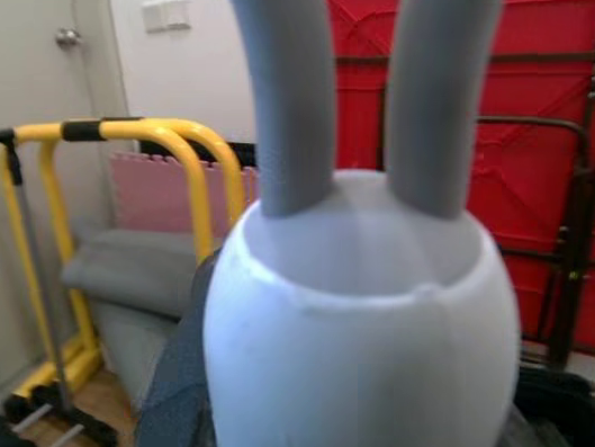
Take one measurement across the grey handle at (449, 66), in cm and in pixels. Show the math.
True size: about 1.2 cm
Opposite edges: (392, 53), (483, 74)
Size in pixels = sqrt((483 - 392)^2 + (74 - 53)^2) = 93 px
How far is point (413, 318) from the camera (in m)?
0.055
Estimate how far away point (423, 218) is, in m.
0.063
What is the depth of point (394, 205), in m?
0.063
